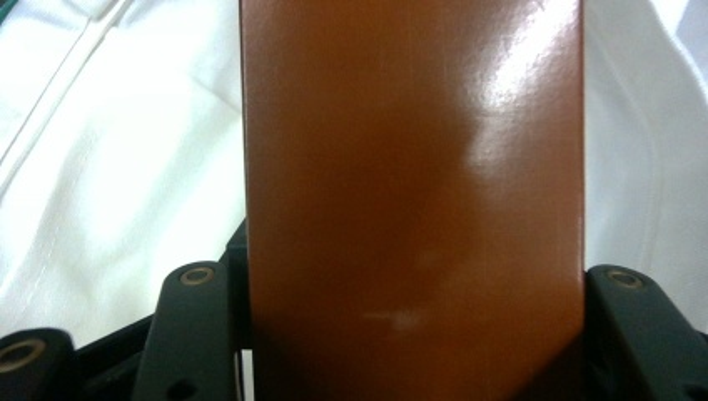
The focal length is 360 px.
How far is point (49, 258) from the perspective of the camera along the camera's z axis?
15.8 cm

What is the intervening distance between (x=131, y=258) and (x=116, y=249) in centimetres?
1.0

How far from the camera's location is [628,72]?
133mm

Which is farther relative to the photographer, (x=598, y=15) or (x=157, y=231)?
(x=157, y=231)

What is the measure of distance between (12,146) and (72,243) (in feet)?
0.16

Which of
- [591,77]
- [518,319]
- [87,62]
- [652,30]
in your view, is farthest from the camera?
[87,62]

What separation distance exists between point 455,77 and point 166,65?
0.18 m

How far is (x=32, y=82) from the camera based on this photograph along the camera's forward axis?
16.2 centimetres

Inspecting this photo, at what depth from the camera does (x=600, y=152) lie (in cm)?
15.3

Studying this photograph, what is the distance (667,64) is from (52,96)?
0.24 metres

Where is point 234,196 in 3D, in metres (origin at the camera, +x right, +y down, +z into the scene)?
(-0.071, -0.003, 0.214)

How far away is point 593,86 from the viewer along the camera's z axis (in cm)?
15.1

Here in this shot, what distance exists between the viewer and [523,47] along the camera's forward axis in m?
0.06

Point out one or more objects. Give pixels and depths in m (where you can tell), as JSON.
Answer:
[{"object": "white bag", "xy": [107, 167], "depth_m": 0.174}, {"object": "brown box", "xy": [413, 192]}]

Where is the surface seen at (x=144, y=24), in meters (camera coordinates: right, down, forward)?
(-0.109, -0.092, 0.186)

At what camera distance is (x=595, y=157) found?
154 millimetres

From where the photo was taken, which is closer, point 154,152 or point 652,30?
point 652,30

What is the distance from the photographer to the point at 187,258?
207 millimetres
